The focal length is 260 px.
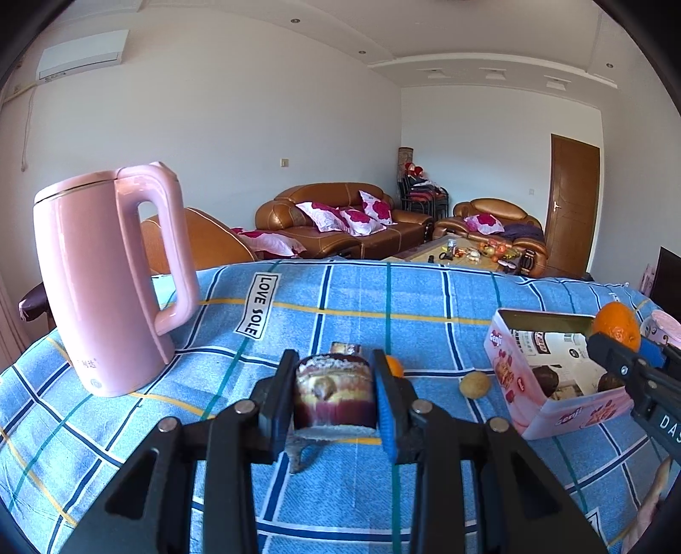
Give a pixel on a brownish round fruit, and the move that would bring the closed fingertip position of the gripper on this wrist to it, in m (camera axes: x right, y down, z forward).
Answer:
[475, 385], offset (0.129, 0.050, 0.070)

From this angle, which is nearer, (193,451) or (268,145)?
(193,451)

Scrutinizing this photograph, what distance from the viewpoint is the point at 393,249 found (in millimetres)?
2566

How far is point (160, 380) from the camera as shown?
0.22 metres

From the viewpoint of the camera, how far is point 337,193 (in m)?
2.79

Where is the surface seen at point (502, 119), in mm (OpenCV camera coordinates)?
(2659, -2700, 2762)

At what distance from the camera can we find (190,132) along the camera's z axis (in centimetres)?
163.8

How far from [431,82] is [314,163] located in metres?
2.75

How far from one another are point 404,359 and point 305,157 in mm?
2862

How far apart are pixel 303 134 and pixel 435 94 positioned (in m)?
2.73

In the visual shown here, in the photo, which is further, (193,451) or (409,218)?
(409,218)

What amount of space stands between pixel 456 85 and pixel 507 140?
4.182 feet

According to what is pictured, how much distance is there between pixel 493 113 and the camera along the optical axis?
110.99 inches

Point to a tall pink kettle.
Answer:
(107,277)

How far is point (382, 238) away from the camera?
2.40 metres

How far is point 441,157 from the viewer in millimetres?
3628

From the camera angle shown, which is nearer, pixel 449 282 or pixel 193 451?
pixel 193 451

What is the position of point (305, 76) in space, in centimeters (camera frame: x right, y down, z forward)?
(-31.6, -245.7, 222.2)

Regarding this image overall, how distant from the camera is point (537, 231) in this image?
99.97 inches
